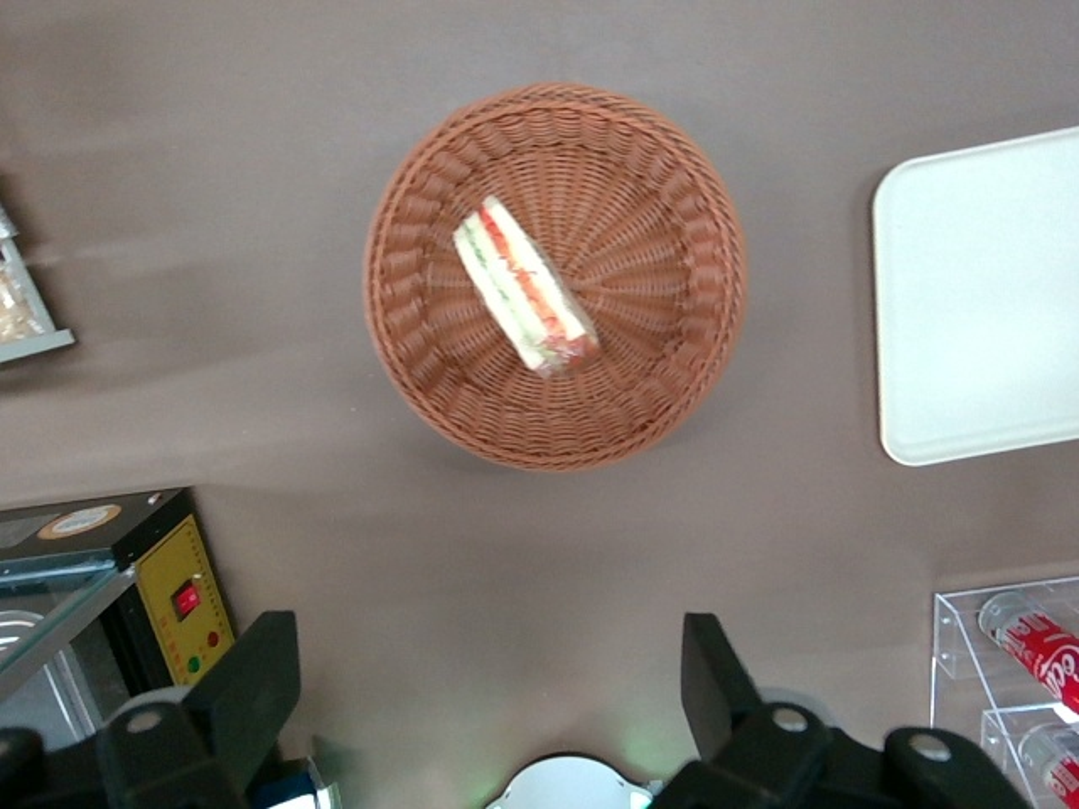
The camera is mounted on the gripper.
<question>Judging by the image, how wide do you think the basket is? Give it in mm.</question>
<answer>293 mm</answer>
<question>Distance from camera: which is greater, the tray or the sandwich?</question>
<answer>the tray</answer>
<question>Across, is the sandwich bigger than 40 mm?</question>
<answer>yes</answer>
<question>Report the depth value at the basket. Give it in mm.</question>
<answer>547 mm</answer>
